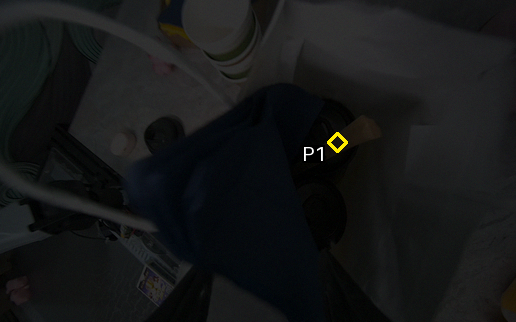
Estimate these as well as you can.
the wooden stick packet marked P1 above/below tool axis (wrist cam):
3.8 centimetres up
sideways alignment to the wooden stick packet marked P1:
5.5 centimetres right
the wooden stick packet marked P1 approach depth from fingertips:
6.1 centimetres
